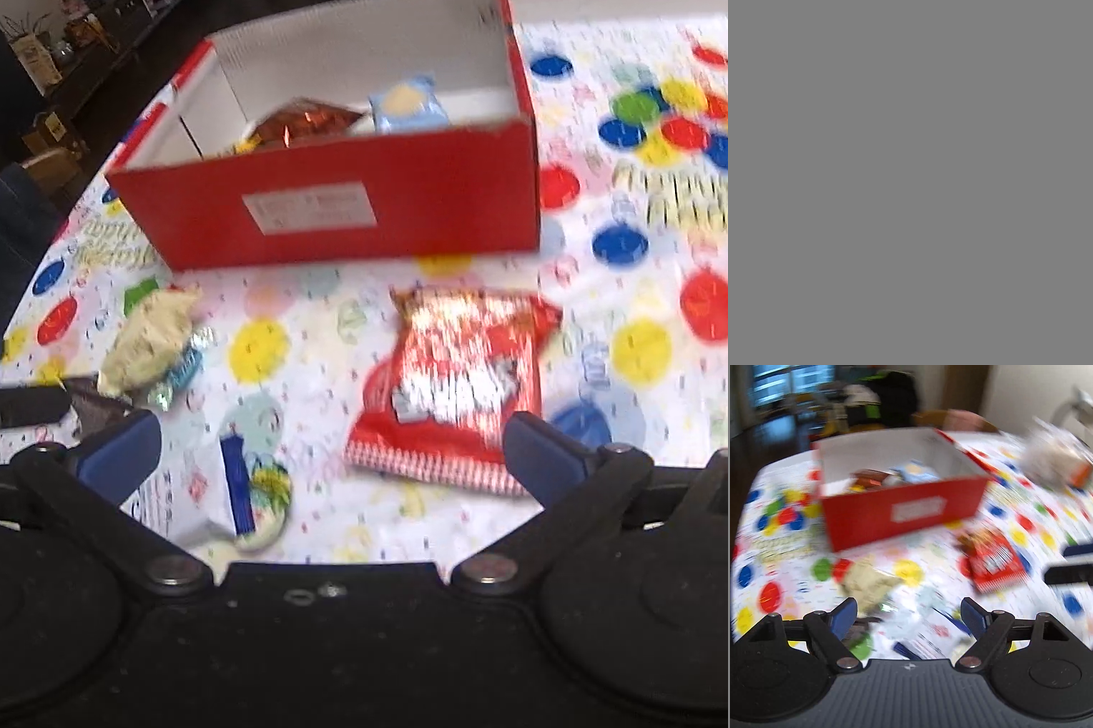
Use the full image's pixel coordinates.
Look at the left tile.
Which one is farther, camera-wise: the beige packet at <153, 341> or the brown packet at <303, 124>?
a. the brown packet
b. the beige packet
a
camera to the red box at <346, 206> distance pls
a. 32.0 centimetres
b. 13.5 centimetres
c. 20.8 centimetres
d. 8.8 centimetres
a
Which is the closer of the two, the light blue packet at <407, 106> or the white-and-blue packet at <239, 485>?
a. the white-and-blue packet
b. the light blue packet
a
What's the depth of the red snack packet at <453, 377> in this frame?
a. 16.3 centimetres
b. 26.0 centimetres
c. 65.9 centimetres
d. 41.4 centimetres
b
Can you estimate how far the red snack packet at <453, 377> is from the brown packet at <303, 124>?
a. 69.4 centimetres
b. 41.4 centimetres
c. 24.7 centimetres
c
